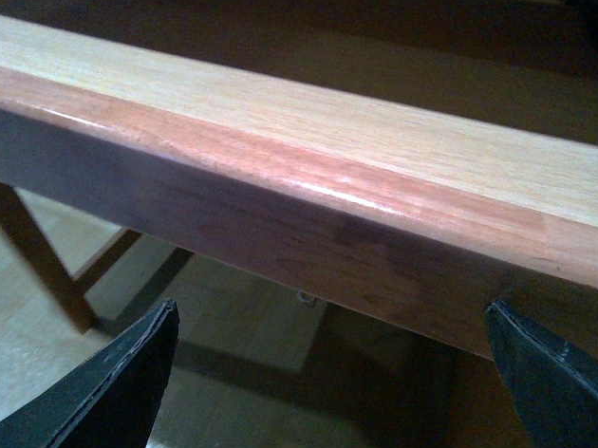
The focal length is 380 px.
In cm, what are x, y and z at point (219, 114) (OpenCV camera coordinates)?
(-3.5, -4.8, 16.7)

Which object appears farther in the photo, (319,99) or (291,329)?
(291,329)

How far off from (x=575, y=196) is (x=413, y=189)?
0.250 ft

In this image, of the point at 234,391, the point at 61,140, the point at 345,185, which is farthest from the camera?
the point at 234,391

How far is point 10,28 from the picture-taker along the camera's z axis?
0.731 feet

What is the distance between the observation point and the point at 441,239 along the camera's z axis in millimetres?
97

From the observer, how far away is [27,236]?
606 mm

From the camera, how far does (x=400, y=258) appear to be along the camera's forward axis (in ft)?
0.35

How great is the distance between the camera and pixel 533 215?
102 mm

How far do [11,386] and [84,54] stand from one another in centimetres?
76.7

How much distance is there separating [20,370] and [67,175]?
31.38 inches

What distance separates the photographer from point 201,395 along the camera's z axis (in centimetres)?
72.8

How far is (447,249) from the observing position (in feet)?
0.32

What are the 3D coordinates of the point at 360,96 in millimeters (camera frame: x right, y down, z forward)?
(30, -63, 187)

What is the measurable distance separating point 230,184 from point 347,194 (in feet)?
0.12

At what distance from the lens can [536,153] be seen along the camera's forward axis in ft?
0.52

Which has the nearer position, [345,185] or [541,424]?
[541,424]

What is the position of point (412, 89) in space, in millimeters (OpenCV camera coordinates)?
(58, -69, 195)

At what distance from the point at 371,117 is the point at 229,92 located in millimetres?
69

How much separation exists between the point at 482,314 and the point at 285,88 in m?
0.14

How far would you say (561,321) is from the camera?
0.10m

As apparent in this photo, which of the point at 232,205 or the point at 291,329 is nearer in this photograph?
the point at 232,205

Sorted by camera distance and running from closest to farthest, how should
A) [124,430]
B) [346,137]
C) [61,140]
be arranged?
[124,430]
[61,140]
[346,137]
